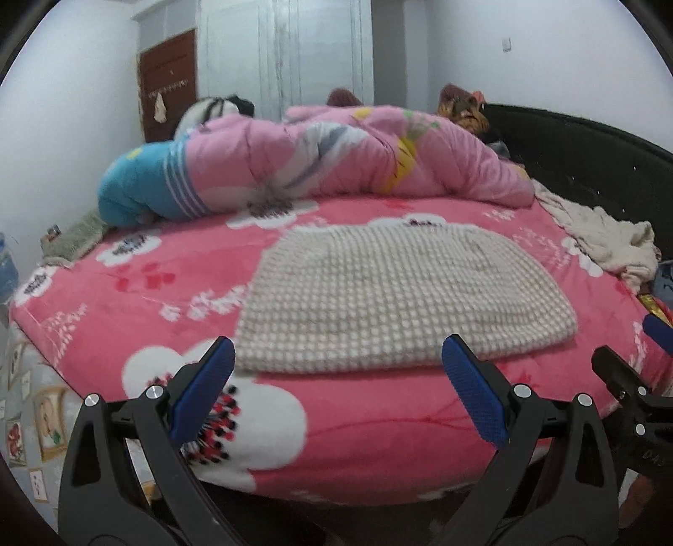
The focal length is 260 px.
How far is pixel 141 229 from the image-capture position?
0.666 m

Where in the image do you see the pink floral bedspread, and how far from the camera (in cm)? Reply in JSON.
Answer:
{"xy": [345, 424], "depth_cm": 21.3}

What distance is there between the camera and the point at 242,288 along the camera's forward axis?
15.32 inches

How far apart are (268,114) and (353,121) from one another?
5.739 ft

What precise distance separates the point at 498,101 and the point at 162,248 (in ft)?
5.990

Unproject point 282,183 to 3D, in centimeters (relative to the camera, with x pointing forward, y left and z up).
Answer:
(69.3, 16.0, 23.7)

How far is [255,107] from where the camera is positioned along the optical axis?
6.394ft

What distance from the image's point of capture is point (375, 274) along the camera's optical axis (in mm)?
339

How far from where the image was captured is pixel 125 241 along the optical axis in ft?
1.964

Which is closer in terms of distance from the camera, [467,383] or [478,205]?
[467,383]

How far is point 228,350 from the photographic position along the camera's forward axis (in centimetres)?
10.5

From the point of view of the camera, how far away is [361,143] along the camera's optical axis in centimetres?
65.9

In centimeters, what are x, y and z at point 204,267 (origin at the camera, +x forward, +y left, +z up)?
(44.5, 25.6, 0.1)

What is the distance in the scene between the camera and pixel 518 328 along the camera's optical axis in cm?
26.9

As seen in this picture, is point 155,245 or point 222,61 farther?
point 222,61

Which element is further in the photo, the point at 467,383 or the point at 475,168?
the point at 475,168

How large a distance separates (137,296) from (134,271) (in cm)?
12.2

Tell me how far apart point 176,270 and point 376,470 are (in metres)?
0.477

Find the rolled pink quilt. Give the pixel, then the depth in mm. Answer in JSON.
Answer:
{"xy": [358, 156], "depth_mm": 670}
